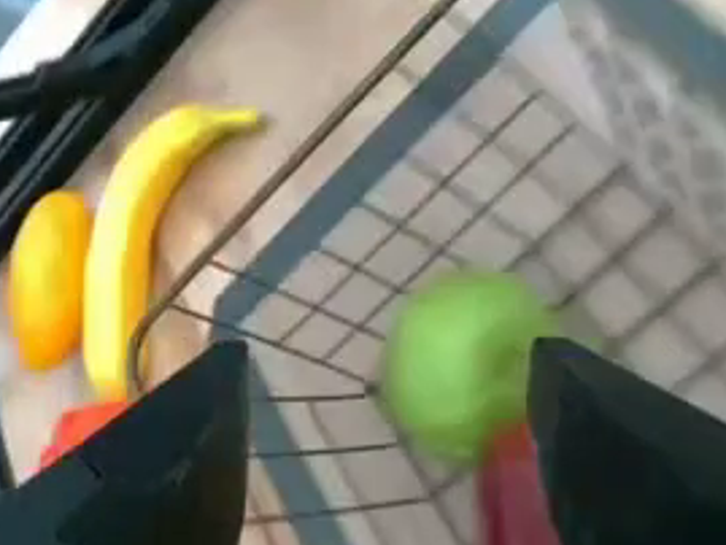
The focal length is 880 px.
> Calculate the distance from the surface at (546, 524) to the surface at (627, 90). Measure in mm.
194 mm
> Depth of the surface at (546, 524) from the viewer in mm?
285 mm
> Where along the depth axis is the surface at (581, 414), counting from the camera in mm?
91 mm
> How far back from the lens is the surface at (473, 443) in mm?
331 mm
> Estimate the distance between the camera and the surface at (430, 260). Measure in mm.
417 mm
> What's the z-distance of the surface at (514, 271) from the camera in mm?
394 mm
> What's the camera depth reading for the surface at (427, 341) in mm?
332 mm
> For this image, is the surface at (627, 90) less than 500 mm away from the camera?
yep
